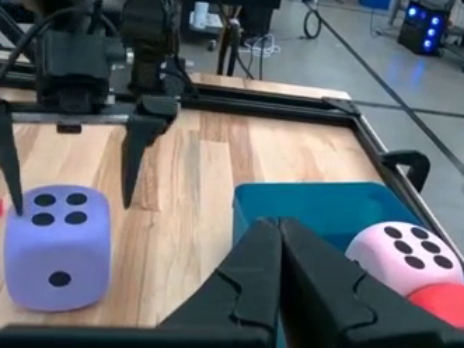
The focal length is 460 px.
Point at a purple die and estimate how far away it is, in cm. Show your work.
Pixel: (56, 253)
Edge pixels: (57, 185), (57, 310)
Apparent size = 310 - 185 = 125 px
Physical size ≈ 10.2 cm
Distance from the camera = focal length · physical size / apparent size = 460 · 10.2 / 125 = 37.5 cm
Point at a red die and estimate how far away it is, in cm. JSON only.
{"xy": [461, 303], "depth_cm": 35.2}
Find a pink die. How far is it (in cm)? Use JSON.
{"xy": [403, 254], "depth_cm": 39.2}
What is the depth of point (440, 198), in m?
2.280
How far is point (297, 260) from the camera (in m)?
0.081
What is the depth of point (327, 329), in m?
0.065
